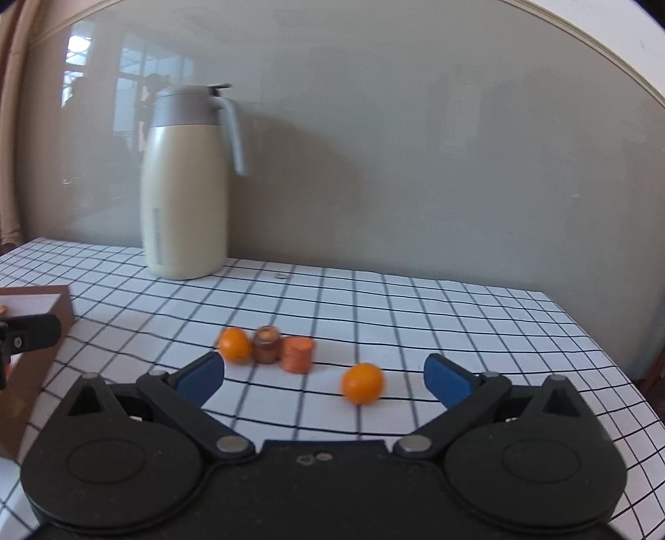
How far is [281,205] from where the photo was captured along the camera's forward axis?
1.620 feet

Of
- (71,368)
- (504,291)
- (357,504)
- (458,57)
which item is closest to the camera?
(357,504)

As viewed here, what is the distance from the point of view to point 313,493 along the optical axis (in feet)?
0.147

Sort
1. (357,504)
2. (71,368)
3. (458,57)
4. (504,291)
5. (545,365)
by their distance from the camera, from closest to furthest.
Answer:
(357,504) < (71,368) < (545,365) < (458,57) < (504,291)

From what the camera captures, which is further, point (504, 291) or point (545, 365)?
point (504, 291)

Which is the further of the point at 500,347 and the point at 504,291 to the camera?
the point at 504,291

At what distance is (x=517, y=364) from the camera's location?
305 millimetres

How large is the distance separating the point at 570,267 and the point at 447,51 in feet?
1.571

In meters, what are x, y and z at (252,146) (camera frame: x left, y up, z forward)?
(0.118, 0.220, 0.457)

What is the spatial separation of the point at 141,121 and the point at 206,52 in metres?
0.174

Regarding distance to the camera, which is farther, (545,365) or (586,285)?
(586,285)

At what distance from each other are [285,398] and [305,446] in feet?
0.656

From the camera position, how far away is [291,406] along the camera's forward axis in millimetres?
237

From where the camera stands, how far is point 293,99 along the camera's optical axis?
425mm

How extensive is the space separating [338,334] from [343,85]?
37.1 cm

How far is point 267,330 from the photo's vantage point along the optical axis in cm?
28.3

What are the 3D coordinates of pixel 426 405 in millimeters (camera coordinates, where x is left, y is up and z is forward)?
(-88, -108, 249)

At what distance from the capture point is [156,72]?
403 millimetres

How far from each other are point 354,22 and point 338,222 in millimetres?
345

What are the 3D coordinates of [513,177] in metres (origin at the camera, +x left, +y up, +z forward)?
(-0.324, 0.183, 0.445)

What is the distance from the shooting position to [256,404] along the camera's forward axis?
0.234 metres

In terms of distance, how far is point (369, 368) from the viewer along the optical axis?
24.5cm

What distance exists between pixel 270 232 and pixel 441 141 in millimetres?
320
